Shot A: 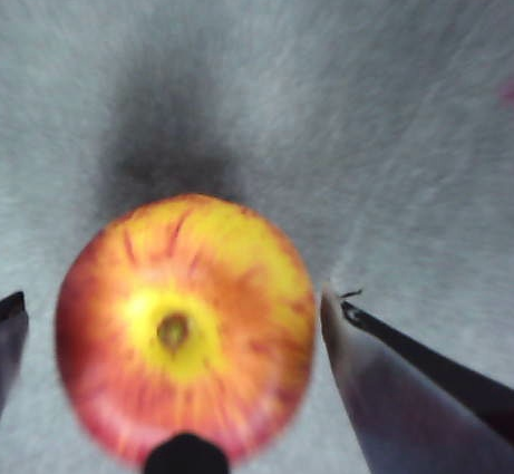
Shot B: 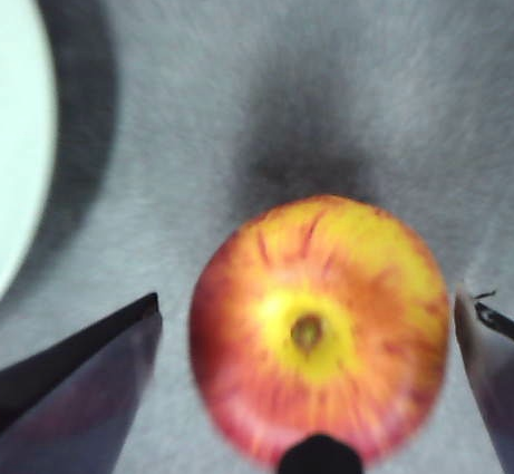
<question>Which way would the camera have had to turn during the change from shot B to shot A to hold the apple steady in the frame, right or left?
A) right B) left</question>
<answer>B) left</answer>
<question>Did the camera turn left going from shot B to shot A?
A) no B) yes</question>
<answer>A) no</answer>
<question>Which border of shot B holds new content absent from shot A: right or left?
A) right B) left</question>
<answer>B) left</answer>
